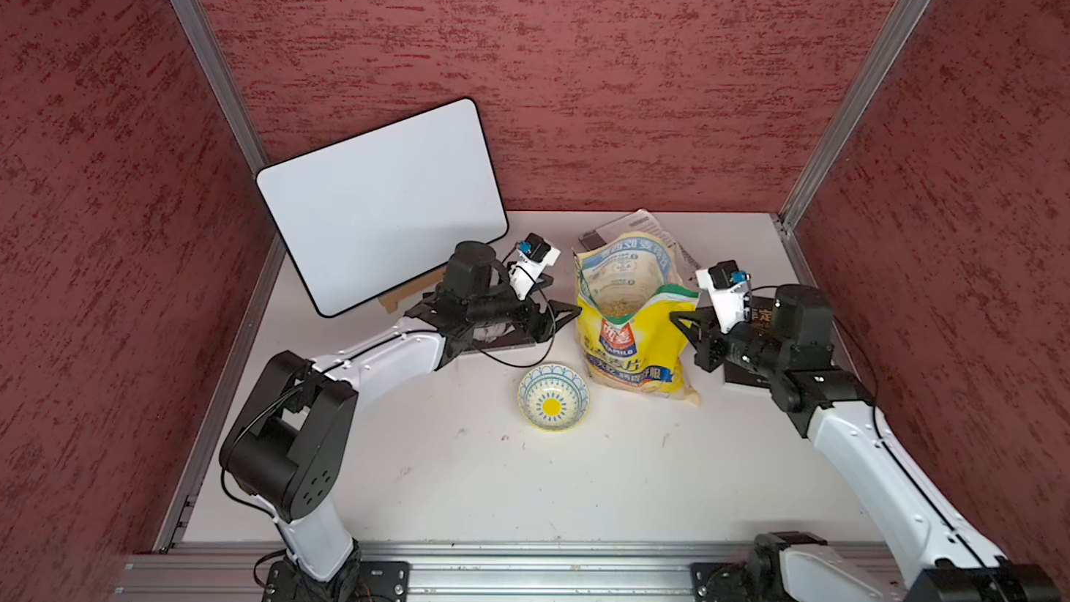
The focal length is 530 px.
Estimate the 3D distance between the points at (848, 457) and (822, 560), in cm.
16.3
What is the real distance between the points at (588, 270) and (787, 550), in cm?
44.7
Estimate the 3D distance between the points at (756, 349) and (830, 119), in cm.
64.5
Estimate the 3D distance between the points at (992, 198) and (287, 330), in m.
1.170
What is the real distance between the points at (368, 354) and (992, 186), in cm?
87.5
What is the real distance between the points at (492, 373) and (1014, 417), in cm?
75.8
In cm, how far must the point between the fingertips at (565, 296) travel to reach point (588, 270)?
5.5
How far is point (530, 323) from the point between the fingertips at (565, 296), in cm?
10.6
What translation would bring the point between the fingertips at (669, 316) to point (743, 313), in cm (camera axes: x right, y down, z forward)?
6.9, -1.4, -10.5
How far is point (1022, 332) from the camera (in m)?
0.709
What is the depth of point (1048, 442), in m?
0.665
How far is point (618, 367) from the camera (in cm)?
84.3
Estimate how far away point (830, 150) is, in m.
1.110
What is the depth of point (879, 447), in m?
0.511
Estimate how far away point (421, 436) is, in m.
0.910
